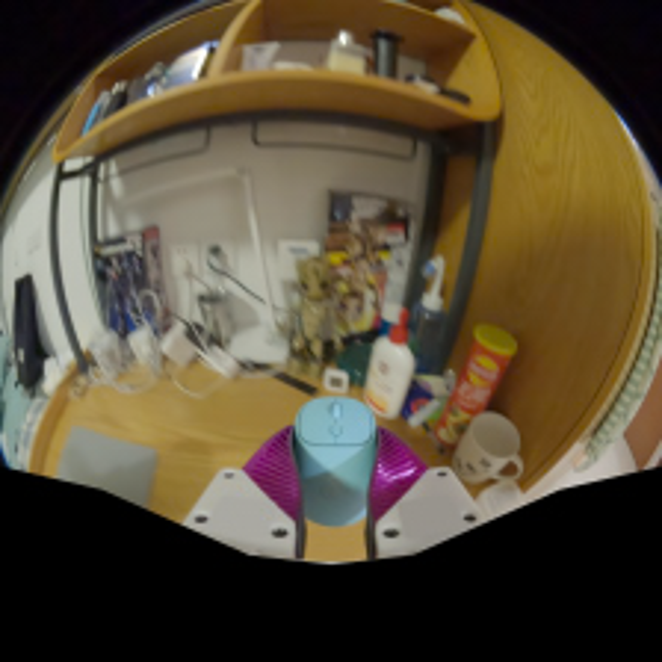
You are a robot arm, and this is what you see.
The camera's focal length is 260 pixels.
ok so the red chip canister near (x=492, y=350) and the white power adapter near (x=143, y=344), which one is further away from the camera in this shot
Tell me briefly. The white power adapter, I'd say.
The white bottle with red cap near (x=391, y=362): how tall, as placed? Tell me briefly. I'd say 0.16 m.
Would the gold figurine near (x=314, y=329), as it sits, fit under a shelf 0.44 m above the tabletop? yes
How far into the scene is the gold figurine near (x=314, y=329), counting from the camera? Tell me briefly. I'd say 0.53 m.
